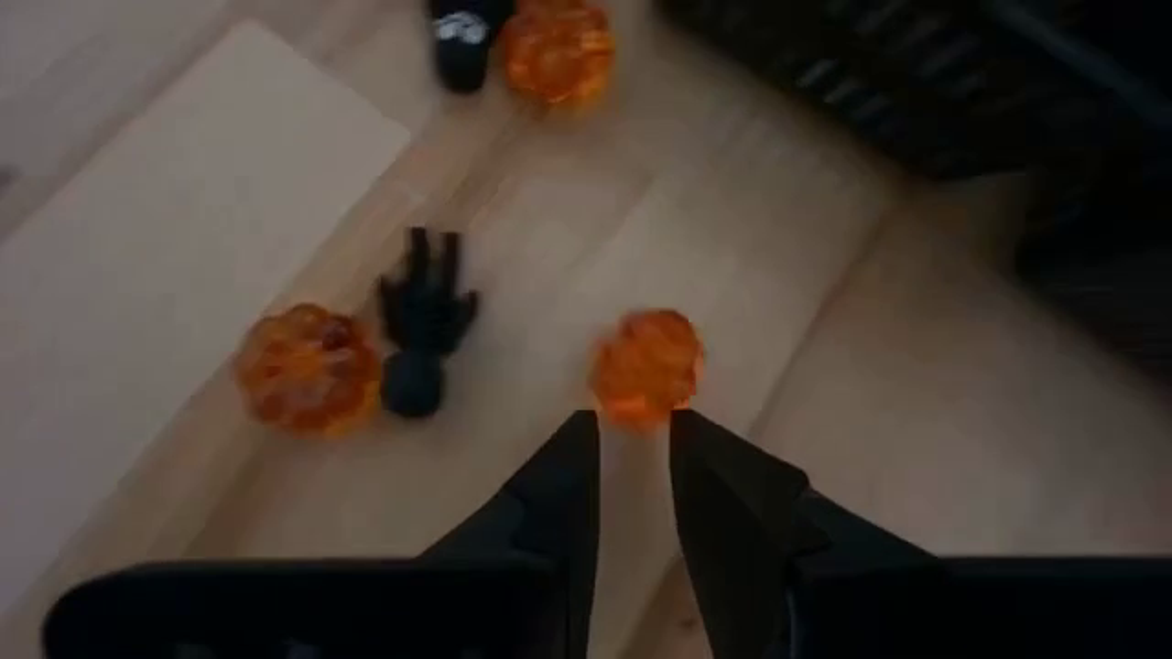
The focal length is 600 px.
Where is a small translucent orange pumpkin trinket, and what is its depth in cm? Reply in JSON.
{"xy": [645, 363], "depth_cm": 11.4}
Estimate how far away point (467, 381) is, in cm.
11.8
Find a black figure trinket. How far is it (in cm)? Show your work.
Location: (423, 339)
Endpoints: (428, 233), (428, 416)
Apparent size = 416 - 233 = 183 px
True size ≈ 3.5 cm
Depth = focal length * true size / apparent size = 600 * 3.5 / 183 = 11.5 cm
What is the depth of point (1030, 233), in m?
0.139
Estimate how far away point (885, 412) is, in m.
0.134
